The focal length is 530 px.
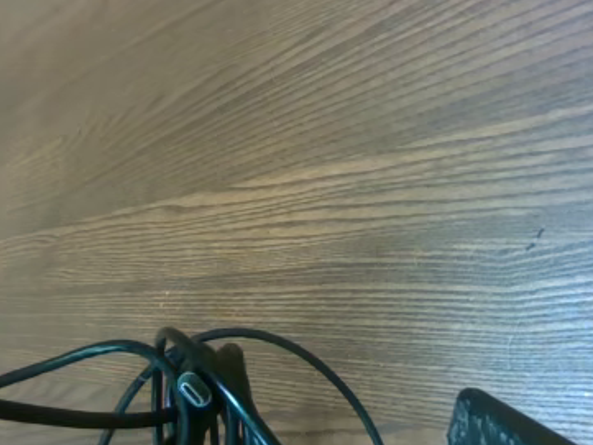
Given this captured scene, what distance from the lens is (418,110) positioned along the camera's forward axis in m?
0.347

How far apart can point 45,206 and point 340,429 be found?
44.4 cm

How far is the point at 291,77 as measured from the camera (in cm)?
41.9

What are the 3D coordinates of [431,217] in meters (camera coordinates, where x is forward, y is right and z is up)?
(0.319, 0.075, 0.003)

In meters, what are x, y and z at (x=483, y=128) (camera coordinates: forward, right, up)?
(0.319, 0.103, 0.053)

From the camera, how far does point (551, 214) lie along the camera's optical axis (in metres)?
0.285

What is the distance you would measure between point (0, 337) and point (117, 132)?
0.872 feet

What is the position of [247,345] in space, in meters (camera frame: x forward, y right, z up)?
(0.361, -0.034, -0.083)

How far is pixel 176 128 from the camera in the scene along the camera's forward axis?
0.485m

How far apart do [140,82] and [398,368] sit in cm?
40.2

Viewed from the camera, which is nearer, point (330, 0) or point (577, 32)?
point (577, 32)

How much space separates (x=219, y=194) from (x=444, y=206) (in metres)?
0.180

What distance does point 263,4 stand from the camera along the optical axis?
470 millimetres

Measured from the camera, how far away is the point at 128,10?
2.024 ft

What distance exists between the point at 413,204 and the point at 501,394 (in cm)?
11.2

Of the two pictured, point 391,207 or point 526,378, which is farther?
point 391,207

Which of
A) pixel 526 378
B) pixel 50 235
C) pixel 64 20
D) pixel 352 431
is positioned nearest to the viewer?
pixel 526 378

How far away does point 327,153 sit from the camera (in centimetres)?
37.6

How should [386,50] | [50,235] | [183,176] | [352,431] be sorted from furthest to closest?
[50,235] > [183,176] > [386,50] > [352,431]

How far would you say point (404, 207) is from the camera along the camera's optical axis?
0.330m

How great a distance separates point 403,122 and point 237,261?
149 mm

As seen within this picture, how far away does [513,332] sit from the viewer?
0.277 meters

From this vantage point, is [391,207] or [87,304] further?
[87,304]
